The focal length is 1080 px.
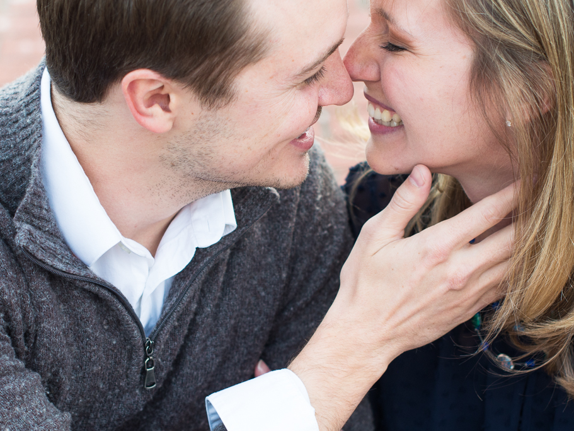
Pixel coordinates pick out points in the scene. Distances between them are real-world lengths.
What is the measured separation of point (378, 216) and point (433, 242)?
0.13 metres

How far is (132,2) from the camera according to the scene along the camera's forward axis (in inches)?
66.1

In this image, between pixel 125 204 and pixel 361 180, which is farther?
pixel 361 180

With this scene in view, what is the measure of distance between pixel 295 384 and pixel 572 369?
516mm

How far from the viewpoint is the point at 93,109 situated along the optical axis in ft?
5.98

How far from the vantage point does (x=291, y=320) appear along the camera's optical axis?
212cm

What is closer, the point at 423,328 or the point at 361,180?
the point at 423,328

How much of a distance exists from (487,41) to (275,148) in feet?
1.26

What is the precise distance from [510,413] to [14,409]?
35.3 inches

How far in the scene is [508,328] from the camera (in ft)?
6.35

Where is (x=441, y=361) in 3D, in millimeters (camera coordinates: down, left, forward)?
(272, -285, 2010)

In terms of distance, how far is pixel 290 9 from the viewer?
5.74 feet

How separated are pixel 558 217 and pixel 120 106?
74 centimetres

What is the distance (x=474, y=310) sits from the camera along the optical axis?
6.07 feet

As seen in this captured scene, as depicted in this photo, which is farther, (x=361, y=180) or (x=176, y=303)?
(x=361, y=180)

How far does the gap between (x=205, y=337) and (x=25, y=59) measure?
2877 mm

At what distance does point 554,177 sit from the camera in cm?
177

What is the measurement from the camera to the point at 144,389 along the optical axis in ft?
6.23

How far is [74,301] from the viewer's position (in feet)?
5.81

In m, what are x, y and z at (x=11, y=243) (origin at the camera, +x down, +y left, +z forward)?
(0.05, 0.45, 1.71)

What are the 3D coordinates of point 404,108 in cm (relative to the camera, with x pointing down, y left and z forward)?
(-18, -20, 184)
